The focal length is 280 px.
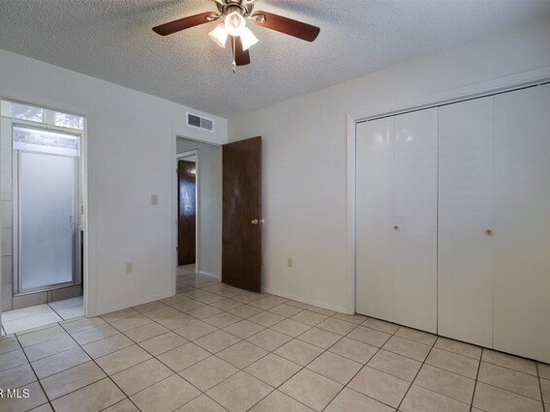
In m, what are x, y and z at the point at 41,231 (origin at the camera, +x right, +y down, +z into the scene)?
(-2.83, 0.31, 3.37)

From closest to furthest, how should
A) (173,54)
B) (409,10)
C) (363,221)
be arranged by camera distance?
(409,10) < (173,54) < (363,221)

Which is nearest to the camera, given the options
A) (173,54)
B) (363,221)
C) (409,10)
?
(409,10)

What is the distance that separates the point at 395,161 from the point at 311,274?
1.57m

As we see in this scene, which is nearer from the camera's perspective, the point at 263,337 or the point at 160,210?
the point at 263,337

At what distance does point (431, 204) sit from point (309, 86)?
1.79m

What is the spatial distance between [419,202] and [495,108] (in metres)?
0.93

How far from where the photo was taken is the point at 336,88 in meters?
3.14

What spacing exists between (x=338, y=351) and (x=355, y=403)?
60cm

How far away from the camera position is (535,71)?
6.84 feet

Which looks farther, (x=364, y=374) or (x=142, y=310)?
(x=142, y=310)

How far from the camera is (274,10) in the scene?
1961 mm

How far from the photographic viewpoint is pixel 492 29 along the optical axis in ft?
7.13

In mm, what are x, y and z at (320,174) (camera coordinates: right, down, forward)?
(530, -364, 3260)

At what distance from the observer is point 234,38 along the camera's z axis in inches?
72.8

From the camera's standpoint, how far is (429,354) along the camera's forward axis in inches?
88.0

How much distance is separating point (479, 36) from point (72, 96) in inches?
146

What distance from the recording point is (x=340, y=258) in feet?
10.1

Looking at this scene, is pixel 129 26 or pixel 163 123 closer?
pixel 129 26

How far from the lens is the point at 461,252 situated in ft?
7.94

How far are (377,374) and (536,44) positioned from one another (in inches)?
105

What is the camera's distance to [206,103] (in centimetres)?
364

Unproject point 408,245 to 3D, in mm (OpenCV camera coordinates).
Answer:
(1274, 375, 2709)
